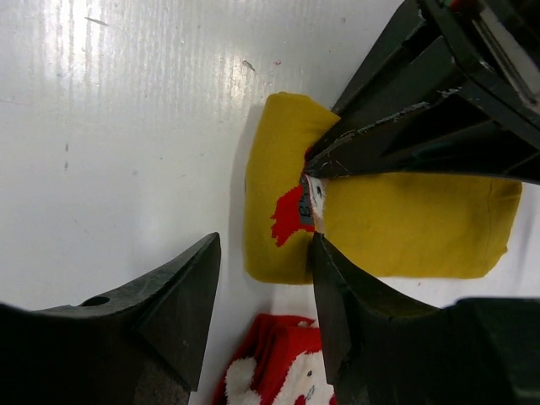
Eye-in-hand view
How far off is the folded mustard-yellow fabric sock at (405, 228) from whoever took this picture in metres? A rough figure will do. Tell me briefly.
Depth: 0.20 m.
Which is the more faraway one, the spot at (285, 132) or the spot at (167, 272)? Tell me briefly.
Probably the spot at (285, 132).
Need depth of the spot at (477, 92) from the camera. In metres, please. A rough figure will do. Tell me briefly.
Roughly 0.10 m from the viewpoint.
How far is the spot at (412, 72) from me, looking through this camera in metres? A rough figure will do. Tell me briefly.
Roughly 0.11 m from the viewpoint.
Depth of the spot at (450, 289) from the viewer in metres? A rough figure will do. Tell me briefly.
0.23 m or so.
